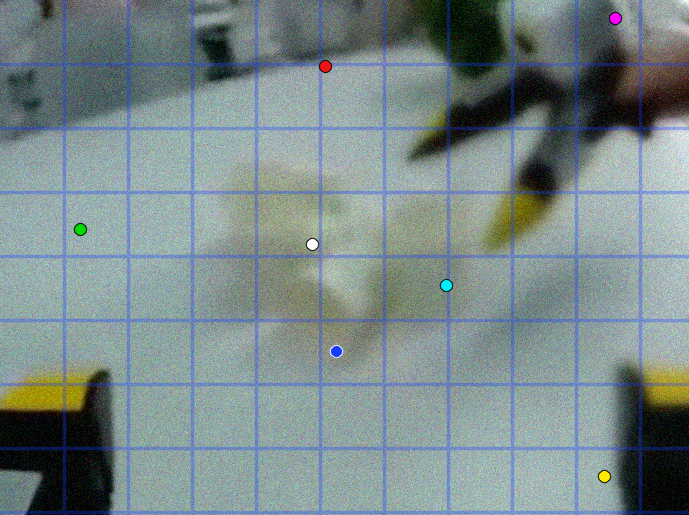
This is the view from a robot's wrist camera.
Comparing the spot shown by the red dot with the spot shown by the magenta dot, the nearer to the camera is the spot shown by the magenta dot.
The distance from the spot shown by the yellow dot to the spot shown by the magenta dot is 0.30 metres.
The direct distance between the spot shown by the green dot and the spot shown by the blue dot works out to 0.39 metres.
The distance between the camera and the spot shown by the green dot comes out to 0.54 metres.
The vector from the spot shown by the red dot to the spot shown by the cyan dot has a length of 0.99 metres.
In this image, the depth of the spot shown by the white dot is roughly 0.40 metres.
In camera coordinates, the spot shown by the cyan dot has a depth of 0.42 metres.
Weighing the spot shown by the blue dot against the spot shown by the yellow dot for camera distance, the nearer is the spot shown by the yellow dot.
